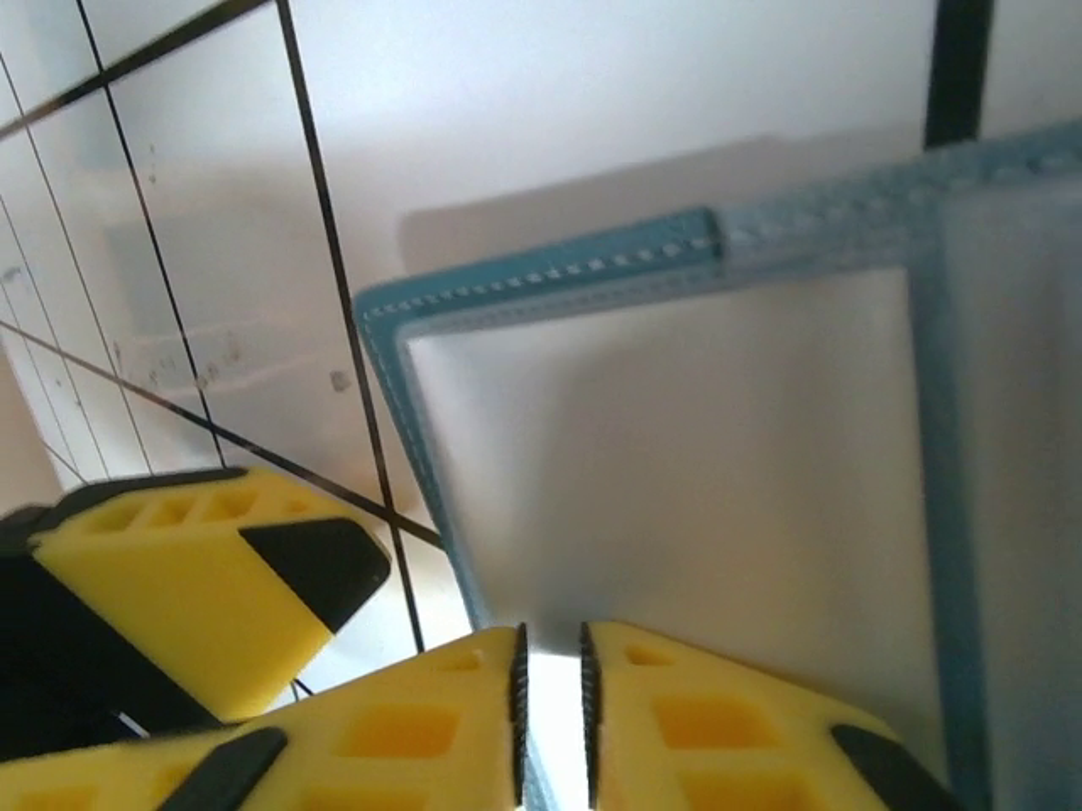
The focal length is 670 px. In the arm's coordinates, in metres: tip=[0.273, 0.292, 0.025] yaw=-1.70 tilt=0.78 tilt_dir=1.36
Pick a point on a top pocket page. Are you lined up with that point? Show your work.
Top pocket page: pixel (677, 458)
Where the gripper would land, going straight down: (581, 639)
Gap right in the picture: about 0.014 m
Gap up in the picture: about 0.033 m
Picture right, in the arm's axes = (cos(yaw), sin(yaw)) = (cos(-1.70), sin(-1.70)) = (-0.129, -0.992)
Picture up, in the arm's axes = (-sin(yaw), cos(yaw)) = (0.992, -0.129)
Move = gap right * picture right + gap up * picture up = 0.014 * (-0.129, -0.992) + 0.033 * (0.992, -0.129) = (0.031, -0.018) m
New position = tip + move = (0.273, 0.292) + (0.031, -0.018) = (0.304, 0.274) m
Distance to move = sqrt(0.031^2 + (-0.018)^2) = 0.036 m
Lined up (within 0.02 m)? 0.036 >= 0.02, so no
